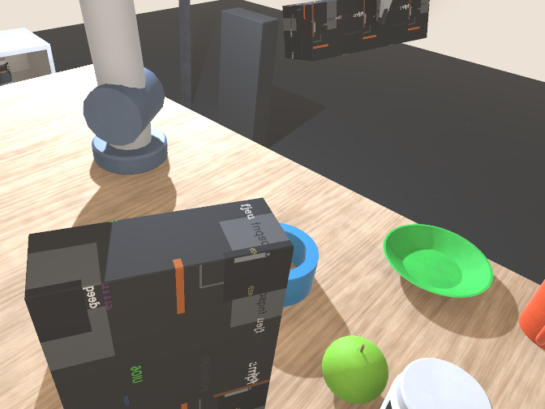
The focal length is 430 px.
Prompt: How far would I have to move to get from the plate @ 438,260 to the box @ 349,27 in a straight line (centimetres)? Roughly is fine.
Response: 34

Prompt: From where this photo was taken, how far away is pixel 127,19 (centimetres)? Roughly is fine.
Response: 62

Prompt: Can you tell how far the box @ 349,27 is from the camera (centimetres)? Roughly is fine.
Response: 56

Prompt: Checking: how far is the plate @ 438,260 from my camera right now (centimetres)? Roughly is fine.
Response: 63

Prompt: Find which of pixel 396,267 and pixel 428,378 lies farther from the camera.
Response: pixel 396,267

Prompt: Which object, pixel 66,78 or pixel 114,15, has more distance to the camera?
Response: pixel 66,78

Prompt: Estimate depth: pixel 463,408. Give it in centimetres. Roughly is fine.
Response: 34

